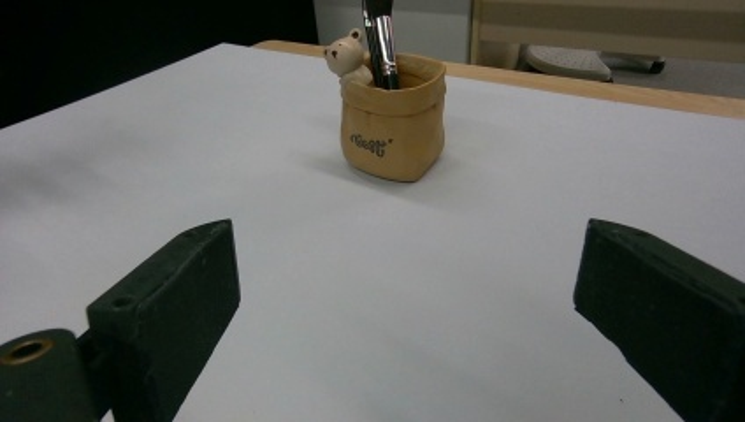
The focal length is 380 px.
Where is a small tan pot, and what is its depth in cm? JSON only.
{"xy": [392, 118], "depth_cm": 26.5}
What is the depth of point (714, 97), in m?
0.394
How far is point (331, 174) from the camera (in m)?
0.320
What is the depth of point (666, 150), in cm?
30.1
